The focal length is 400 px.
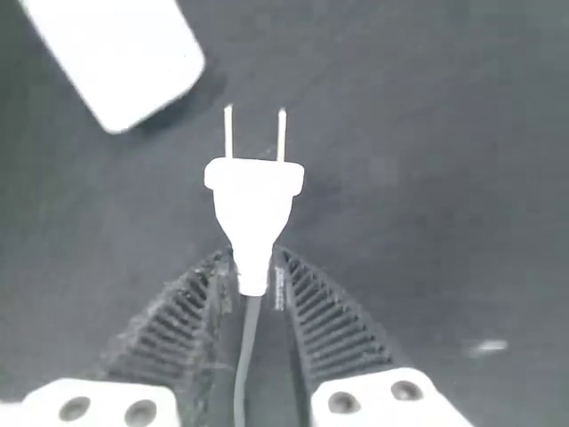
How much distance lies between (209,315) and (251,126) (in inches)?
2.88

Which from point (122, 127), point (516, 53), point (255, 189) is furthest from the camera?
point (516, 53)

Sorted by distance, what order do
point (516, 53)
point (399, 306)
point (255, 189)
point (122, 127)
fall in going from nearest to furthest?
point (255, 189), point (122, 127), point (516, 53), point (399, 306)

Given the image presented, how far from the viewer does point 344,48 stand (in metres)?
0.144

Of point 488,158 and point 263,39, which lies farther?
point 488,158

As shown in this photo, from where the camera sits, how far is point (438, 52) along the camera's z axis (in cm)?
15.1

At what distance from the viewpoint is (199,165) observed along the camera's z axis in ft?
0.479

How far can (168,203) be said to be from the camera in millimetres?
148

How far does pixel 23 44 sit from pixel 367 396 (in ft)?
0.458

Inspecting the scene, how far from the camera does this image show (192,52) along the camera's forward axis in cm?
12.9

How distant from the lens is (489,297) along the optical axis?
185mm

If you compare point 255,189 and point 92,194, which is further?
point 92,194

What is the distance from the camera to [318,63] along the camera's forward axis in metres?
0.144

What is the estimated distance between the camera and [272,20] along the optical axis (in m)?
0.137

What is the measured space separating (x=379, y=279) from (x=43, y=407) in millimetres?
132

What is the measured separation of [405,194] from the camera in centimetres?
16.4

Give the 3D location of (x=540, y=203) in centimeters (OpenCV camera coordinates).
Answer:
(11.4, -0.2, 17.7)

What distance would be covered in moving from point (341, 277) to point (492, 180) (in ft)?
0.245

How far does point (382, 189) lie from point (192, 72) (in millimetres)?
84

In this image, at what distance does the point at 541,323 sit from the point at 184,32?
20.3 centimetres

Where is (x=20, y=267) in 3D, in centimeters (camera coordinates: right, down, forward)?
(-9.2, 2.1, 14.5)

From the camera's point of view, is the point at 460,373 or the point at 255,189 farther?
the point at 460,373

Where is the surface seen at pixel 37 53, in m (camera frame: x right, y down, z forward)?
(-0.077, -0.049, 0.128)
